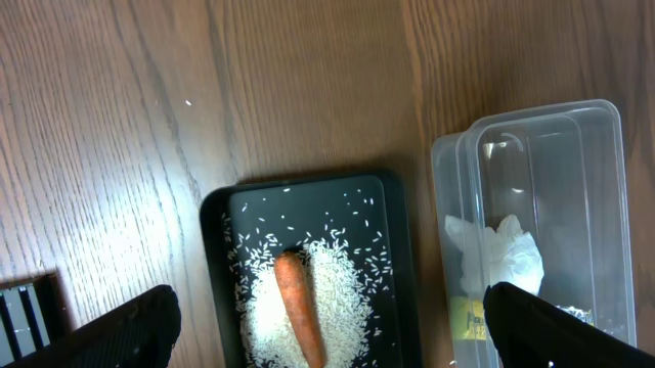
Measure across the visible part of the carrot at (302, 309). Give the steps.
True size ≈ 2.5 cm
Edge pixels: (287, 314), (312, 307)
Size in pixels = √((312 - 287)² + (314 - 307)²) = 26 px
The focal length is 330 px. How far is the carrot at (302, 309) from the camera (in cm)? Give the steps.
Depth = focal length · true size / size in pixels = 330 · 2.5 / 26 = 31.7 cm
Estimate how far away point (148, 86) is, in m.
0.313
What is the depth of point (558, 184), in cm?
33.5
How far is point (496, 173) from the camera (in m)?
0.360
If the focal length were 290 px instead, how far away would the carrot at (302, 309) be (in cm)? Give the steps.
Depth = focal length · true size / size in pixels = 290 · 2.5 / 26 = 27.9 cm
